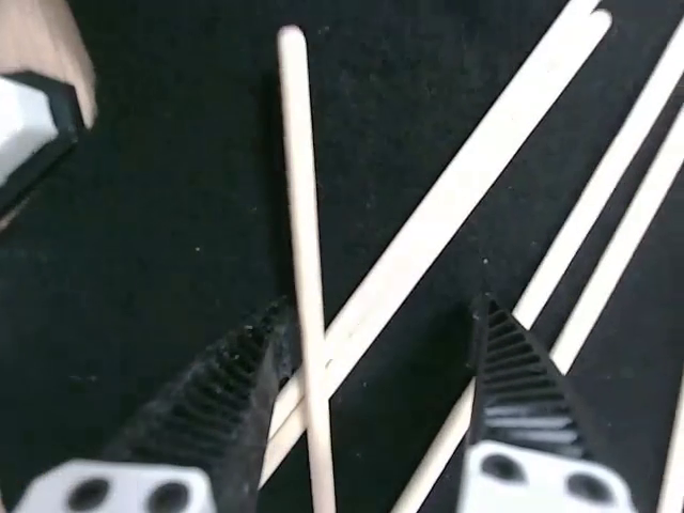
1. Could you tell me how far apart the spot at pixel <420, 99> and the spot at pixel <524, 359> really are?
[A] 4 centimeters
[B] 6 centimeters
[B]
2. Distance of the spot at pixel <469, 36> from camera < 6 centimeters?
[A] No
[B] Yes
[A]
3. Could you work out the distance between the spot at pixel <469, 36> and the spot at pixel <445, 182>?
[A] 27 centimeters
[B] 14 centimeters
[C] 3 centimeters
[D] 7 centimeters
[C]
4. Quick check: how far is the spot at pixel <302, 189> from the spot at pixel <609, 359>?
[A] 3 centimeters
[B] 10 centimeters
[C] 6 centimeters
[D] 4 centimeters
[B]
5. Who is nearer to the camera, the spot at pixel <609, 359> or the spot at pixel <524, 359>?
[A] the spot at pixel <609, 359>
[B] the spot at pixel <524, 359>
[B]
